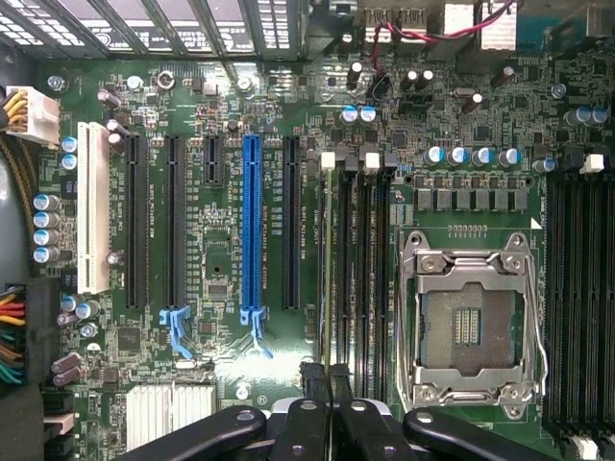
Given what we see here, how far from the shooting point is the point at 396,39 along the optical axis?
19.0 cm

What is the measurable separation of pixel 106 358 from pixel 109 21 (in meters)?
0.17

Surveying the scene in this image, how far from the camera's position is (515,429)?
20.8cm

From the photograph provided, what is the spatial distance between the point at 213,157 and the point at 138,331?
0.334 ft

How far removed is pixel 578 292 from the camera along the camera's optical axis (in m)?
0.20

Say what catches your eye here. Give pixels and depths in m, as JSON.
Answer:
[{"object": "motherboard", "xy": [222, 376], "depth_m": 0.204}, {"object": "open CPU socket", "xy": [467, 326], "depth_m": 0.203}]

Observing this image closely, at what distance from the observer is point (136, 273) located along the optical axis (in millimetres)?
196

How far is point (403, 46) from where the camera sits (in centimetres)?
19.3

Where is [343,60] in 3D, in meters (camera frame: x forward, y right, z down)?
(0.203, 0.020, -0.094)

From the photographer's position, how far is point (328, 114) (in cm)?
20.3

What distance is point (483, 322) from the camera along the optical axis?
0.668 ft

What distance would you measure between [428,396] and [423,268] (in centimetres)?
6.9

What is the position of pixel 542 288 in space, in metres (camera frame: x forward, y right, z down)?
(0.206, 0.130, 0.030)

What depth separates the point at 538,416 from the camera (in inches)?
8.18

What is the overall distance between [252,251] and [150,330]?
7.1cm
